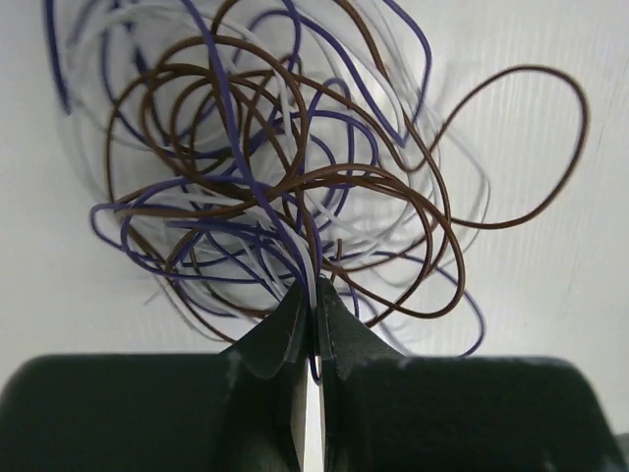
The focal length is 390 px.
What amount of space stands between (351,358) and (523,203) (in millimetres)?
135

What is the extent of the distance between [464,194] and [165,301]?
0.437 ft

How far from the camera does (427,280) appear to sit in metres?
0.178

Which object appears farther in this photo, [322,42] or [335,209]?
[335,209]

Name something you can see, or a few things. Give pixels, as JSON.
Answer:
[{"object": "cables", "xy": [285, 167]}]

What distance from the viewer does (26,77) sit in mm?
125

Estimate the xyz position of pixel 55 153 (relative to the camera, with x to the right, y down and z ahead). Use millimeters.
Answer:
(-86, -33, 135)

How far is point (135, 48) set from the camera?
12.5cm

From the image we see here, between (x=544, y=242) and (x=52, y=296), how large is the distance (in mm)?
217

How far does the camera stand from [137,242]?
0.475 feet

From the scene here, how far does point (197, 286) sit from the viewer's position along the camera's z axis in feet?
0.510

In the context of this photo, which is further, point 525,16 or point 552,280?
point 552,280

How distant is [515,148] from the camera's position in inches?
6.13

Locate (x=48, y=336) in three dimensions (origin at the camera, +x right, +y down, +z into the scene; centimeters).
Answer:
(-10.6, 3.8, 16.3)

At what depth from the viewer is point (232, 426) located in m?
0.038

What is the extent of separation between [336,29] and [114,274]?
0.125 metres

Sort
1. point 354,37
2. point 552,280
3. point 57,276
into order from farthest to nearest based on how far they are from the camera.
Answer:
point 552,280, point 57,276, point 354,37

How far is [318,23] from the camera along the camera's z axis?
0.129 meters
